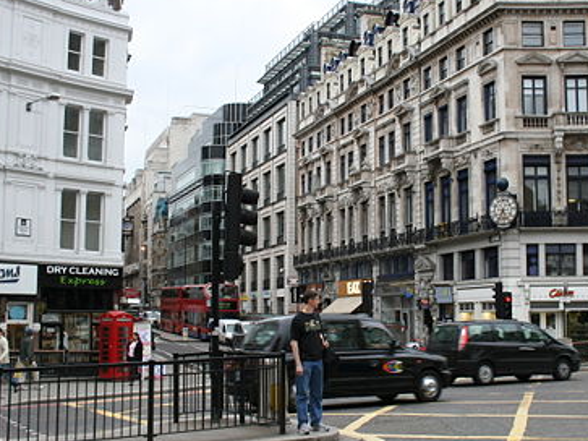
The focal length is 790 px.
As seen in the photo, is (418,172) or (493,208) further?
(418,172)

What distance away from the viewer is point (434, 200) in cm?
4635

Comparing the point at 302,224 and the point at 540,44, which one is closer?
the point at 540,44

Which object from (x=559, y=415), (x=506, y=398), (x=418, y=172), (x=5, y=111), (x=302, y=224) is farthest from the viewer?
(x=302, y=224)

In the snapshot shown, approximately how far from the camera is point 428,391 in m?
16.2

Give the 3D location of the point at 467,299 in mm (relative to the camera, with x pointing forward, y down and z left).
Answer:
(41753, 4233, -9333)

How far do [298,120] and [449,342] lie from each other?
52.0m

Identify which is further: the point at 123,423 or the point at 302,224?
the point at 302,224

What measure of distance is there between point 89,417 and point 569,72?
35.0 m

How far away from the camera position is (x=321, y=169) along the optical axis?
215 ft

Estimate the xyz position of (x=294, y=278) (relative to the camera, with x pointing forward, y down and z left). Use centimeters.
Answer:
(6917, 503, -5)

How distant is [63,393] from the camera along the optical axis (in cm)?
1019

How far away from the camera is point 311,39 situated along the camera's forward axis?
7689 cm

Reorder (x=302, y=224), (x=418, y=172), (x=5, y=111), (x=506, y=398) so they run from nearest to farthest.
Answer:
1. (x=506, y=398)
2. (x=5, y=111)
3. (x=418, y=172)
4. (x=302, y=224)

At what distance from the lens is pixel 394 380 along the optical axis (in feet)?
52.0

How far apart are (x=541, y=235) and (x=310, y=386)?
30.0m

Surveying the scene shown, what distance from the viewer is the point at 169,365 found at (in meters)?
11.1

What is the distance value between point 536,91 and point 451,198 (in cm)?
799

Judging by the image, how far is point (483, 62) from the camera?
41643mm

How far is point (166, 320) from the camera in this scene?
216ft

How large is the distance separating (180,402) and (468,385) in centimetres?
1286

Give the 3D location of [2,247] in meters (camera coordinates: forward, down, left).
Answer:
(28.16, 0.94, 9.91)

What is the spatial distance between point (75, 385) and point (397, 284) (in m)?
41.0
